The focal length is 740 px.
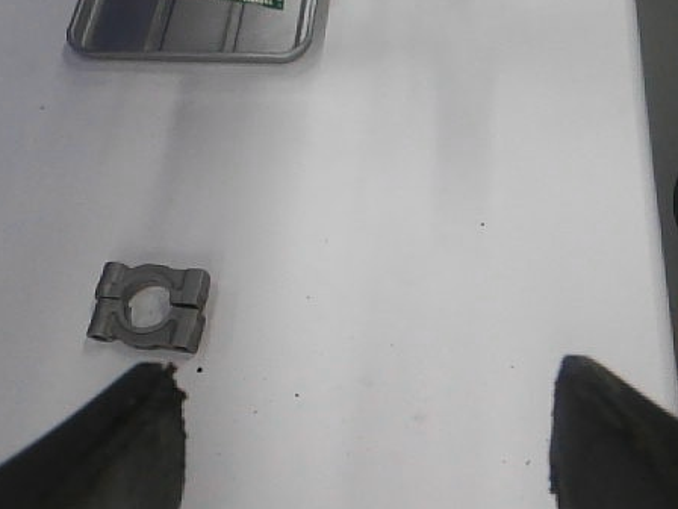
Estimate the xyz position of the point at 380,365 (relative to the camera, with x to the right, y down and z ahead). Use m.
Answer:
(0.019, 0.051, 0.342)

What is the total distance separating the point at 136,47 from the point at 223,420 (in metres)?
0.23

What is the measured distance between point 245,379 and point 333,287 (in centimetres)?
6.0

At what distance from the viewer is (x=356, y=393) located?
13.31 inches

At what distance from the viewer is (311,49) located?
1.411 feet

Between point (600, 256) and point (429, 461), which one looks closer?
point (429, 461)

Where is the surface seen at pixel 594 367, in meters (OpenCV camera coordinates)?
(0.037, 0.016, 0.108)

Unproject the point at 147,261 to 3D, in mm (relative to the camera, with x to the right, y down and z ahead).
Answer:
(-97, 3, 381)

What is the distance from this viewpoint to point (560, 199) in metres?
0.37

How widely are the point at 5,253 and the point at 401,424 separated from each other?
22.4cm

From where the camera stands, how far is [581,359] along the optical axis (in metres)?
0.11

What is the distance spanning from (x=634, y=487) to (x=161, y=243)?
324 millimetres

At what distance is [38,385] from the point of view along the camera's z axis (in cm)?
35.8

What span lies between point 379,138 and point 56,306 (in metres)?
0.19

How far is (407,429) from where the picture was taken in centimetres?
32.8

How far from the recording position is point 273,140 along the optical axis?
1.329 feet

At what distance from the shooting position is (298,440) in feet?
1.09

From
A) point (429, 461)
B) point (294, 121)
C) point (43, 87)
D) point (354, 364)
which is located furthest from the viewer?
point (43, 87)

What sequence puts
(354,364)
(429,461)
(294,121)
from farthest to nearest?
1. (294,121)
2. (354,364)
3. (429,461)

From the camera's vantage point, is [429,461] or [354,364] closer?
[429,461]

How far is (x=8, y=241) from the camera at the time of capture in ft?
1.30

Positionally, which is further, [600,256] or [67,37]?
[67,37]
